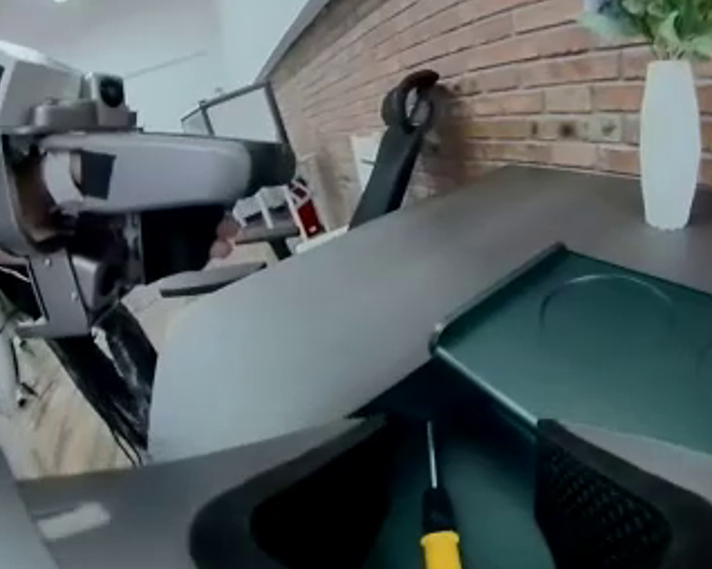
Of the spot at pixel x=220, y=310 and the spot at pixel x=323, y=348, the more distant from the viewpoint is the spot at pixel x=220, y=310.
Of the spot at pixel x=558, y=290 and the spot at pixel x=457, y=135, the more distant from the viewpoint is the spot at pixel x=457, y=135.
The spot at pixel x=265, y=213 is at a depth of 327.9 centimetres.
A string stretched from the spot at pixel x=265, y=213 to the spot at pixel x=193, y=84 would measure 159.4 centimetres.
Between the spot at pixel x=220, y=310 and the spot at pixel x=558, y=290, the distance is 46.5 centimetres.
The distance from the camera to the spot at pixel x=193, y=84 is 316.9 centimetres.
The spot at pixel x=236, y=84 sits 313.4 centimetres from the camera.
